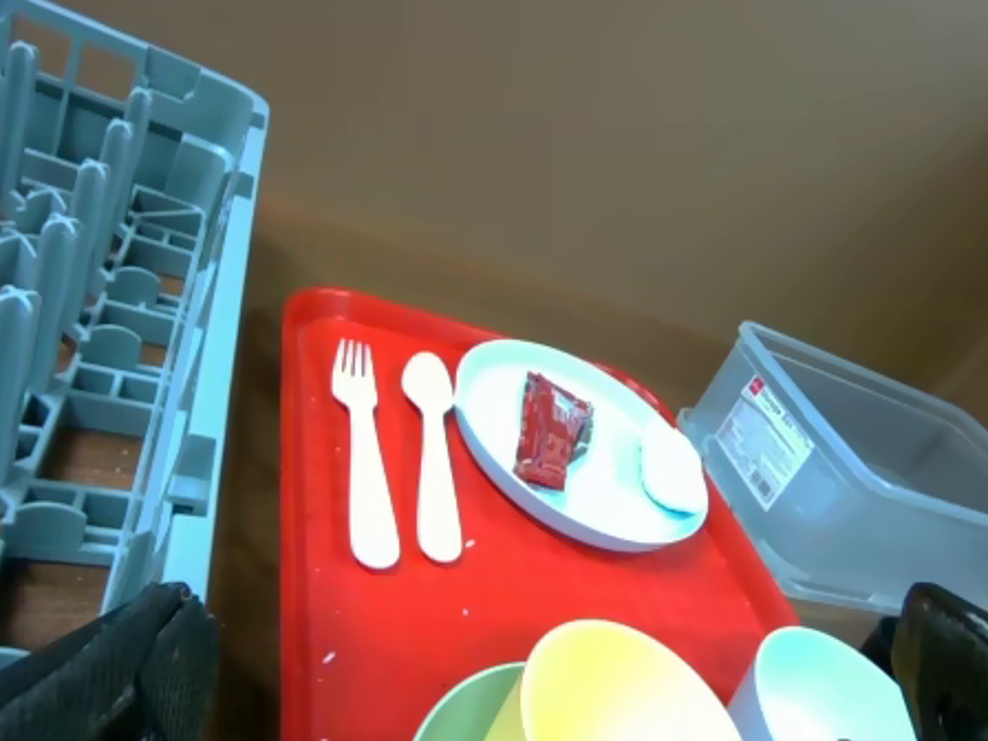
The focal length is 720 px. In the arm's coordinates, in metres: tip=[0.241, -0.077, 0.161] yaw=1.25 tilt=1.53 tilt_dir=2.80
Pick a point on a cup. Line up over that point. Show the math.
Cup: pixel (645, 697)
Where the gripper would land: below the image
Error right in the image: about 0.091 m
Error up in the image: about 0.086 m
Image right, in the arm's axes = (cos(yaw), sin(yaw)) = (cos(1.25), sin(1.25)) = (0.315, 0.949)
Image up, in the arm's axes = (-sin(yaw), cos(yaw)) = (-0.949, 0.315)
Move = error right * image right + error up * image up = 0.091 * (0.315, 0.949) + 0.086 * (-0.949, 0.315) = (-0.053, 0.113) m
New position = tip + move = (0.241, -0.077) + (-0.053, 0.113) = (0.188, 0.036) m
Length of the move = sqrt((-0.053)^2 + 0.113^2) = 0.125 m
Lined up to begin with (within 0.02 m)? 0.125 >= 0.02, so no
